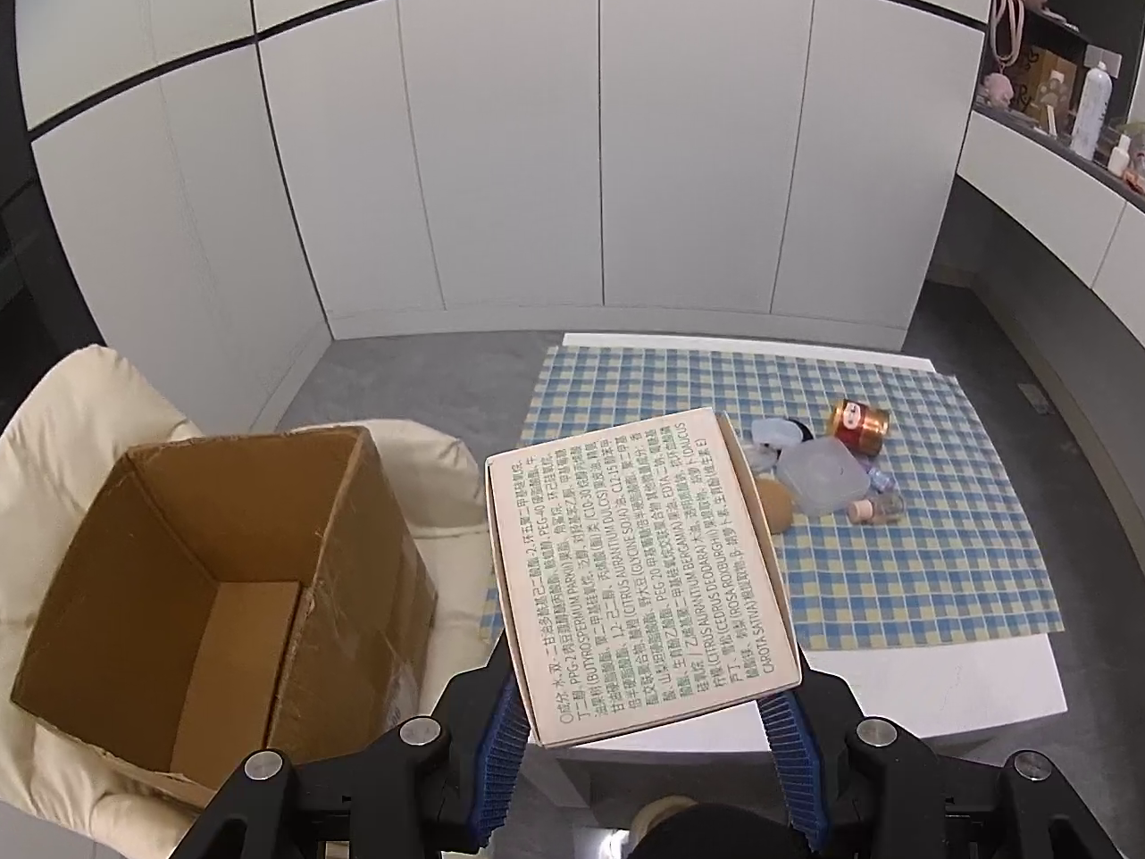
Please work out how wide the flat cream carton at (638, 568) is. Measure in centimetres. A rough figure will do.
I'd estimate 5 cm.
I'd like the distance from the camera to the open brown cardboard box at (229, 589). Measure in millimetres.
494 mm, roughly.
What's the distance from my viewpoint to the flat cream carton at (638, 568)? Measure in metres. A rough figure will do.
Estimated at 0.09 m.
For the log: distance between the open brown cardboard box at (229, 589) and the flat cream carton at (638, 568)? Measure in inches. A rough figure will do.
Best guess: 25 in.
